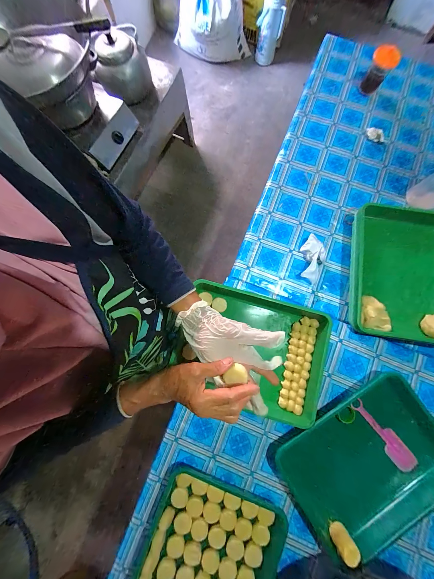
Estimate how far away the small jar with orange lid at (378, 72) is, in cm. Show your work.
Opposite edges: (389, 44), (367, 95)
Actual size ≈ 18.1 cm
Apparent size = sqrt((389 - 367)^2 + (95 - 44)^2) = 56 px
Focal length ≈ 210 px
Distance = focal length * actual size / apparent size = 210 * 18.1 / 56 = 67.9 cm
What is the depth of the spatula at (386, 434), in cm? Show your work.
Opposite edges: (357, 400), (413, 470)
Actual size ≈ 21.8 cm
Apparent size = sqrt((413 - 357)^2 + (470 - 400)^2) = 90 px
Distance = focal length * actual size / apparent size = 210 * 21.8 / 90 = 50.9 cm
